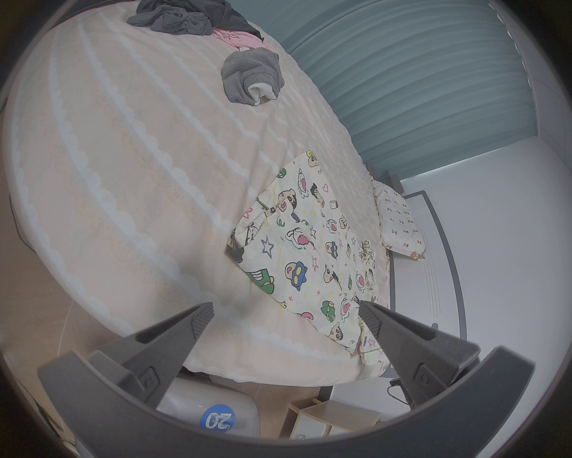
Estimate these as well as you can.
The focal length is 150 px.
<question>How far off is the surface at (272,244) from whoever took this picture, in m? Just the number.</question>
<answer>0.20</answer>
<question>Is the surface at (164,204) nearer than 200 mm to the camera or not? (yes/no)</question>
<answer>Yes</answer>
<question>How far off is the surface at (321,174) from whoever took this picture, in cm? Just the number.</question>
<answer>38</answer>
